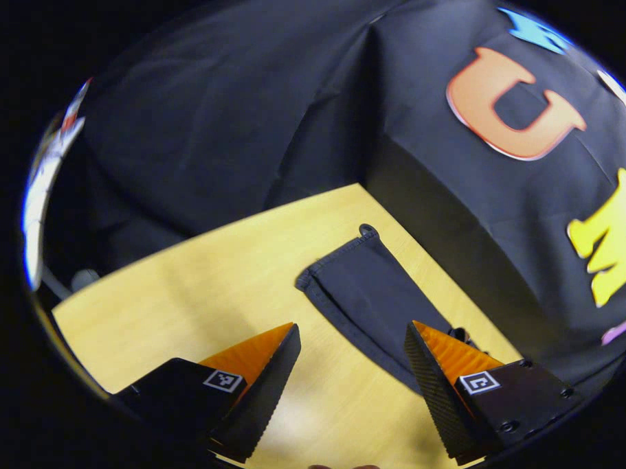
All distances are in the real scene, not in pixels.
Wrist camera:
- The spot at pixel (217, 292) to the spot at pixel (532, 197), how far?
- 63.5 centimetres
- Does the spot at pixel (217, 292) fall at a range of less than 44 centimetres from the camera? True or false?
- True
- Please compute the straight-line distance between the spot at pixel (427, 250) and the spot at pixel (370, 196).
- 24.4 centimetres
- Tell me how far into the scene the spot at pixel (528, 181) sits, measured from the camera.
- 29.9 centimetres
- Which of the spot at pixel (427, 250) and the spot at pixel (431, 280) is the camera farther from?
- The spot at pixel (427, 250)
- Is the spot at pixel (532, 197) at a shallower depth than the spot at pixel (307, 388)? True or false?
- False
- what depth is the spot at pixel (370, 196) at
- 61.6 centimetres
